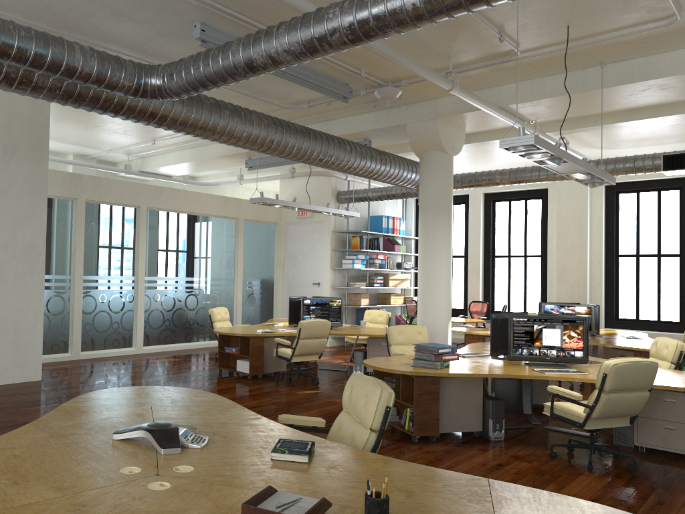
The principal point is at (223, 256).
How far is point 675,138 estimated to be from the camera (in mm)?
11250

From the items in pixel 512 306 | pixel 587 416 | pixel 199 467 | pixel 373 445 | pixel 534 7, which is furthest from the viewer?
pixel 512 306

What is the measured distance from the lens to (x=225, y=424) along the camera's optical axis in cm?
367

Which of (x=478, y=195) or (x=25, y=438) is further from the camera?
(x=478, y=195)

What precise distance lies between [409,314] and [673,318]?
10.2 m

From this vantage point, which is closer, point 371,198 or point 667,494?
point 667,494

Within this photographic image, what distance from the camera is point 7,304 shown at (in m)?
8.62

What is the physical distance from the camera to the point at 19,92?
5586 mm

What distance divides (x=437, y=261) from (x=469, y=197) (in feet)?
23.7

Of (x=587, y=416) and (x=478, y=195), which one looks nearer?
(x=587, y=416)

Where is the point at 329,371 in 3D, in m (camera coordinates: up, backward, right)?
(-2.02, -10.43, 1.86)

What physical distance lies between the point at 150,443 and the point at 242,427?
2.08 ft

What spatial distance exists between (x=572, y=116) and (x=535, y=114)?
5.65 feet

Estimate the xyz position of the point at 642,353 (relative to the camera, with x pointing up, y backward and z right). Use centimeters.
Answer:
(-141, -868, 613)

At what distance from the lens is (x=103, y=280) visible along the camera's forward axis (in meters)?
11.7

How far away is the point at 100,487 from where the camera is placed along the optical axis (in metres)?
2.55

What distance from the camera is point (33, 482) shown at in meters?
2.59

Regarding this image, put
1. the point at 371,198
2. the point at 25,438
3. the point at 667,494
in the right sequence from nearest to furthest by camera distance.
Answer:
the point at 25,438 → the point at 667,494 → the point at 371,198

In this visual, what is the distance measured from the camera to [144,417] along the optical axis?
150 inches

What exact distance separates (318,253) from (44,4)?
9.71 metres

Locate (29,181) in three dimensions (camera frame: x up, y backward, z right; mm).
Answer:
(1126, -8875, -2906)

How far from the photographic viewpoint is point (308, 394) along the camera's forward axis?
27.5ft

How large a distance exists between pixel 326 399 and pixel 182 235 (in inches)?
238
